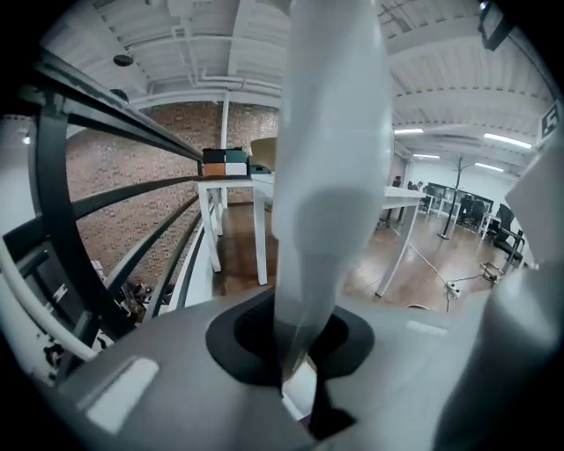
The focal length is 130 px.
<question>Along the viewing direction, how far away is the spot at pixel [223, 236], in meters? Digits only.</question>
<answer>1.469</answer>
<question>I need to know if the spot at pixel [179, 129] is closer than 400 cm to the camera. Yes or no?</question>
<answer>Yes</answer>
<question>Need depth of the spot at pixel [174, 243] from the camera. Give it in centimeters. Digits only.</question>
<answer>235.1</answer>
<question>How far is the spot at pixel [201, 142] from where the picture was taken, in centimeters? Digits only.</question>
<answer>201.8</answer>
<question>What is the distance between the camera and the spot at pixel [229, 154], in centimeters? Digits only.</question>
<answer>74.5</answer>
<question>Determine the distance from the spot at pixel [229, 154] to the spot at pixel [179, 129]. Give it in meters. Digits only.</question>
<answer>2.251</answer>
